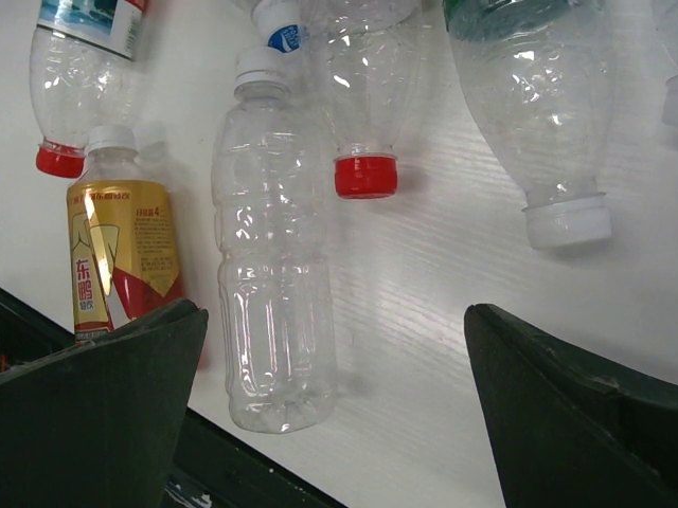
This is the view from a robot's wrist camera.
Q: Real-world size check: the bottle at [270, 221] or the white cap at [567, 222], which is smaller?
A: the white cap
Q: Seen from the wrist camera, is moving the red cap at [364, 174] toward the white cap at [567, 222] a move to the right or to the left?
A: right
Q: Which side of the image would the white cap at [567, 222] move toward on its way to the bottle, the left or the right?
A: left
